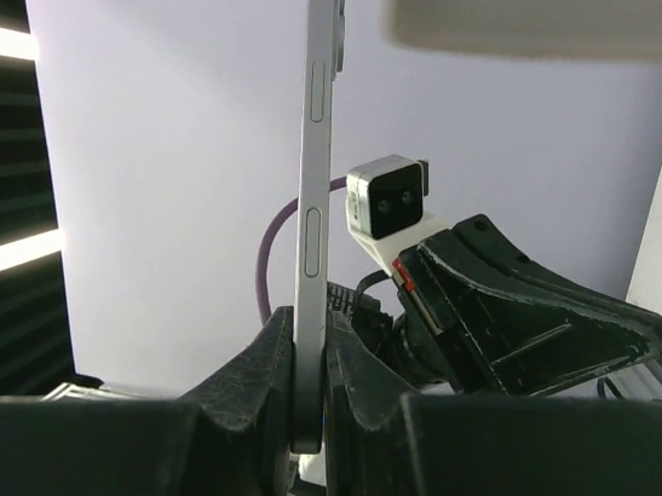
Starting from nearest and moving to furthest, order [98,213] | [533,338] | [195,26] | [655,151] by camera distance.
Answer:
[533,338] < [655,151] < [195,26] < [98,213]

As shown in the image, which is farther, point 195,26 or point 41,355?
point 41,355

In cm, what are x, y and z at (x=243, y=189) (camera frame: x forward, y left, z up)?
(74.0, 13.6, 9.1)

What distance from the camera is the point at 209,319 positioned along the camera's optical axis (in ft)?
2.689

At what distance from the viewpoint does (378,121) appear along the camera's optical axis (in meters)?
0.685

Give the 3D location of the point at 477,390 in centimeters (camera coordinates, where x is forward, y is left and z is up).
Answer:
(26.0, -8.0, -7.8)

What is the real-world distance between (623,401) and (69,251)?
940mm

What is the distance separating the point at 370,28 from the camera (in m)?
0.654

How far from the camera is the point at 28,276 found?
2907mm

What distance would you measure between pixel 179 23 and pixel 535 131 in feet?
1.724

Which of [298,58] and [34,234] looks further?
[34,234]

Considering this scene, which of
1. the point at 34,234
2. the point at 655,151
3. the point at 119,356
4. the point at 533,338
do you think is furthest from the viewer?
the point at 34,234

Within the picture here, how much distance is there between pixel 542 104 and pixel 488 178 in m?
0.117

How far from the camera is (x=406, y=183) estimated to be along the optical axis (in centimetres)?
29.3

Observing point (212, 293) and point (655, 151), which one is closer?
point (655, 151)

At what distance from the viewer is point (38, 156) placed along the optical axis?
2.895 m

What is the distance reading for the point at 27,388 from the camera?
9.573 feet

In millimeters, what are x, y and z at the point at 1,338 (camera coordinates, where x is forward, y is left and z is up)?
(2732, 1948, -533)

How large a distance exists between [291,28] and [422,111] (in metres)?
0.217

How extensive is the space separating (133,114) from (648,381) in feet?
2.594

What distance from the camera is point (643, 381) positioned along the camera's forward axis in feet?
1.846

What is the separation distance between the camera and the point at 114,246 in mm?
815

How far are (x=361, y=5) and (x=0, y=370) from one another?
10.078 ft
